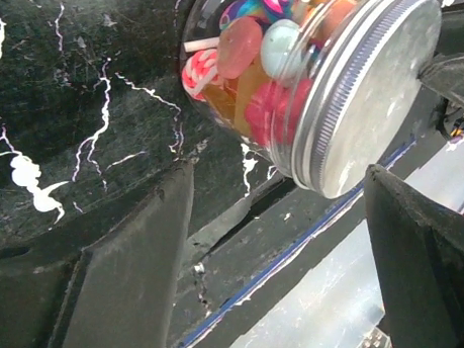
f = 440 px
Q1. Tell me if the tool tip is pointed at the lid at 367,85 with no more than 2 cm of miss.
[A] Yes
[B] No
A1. [B]

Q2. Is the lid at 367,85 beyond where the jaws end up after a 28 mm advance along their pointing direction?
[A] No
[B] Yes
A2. [A]

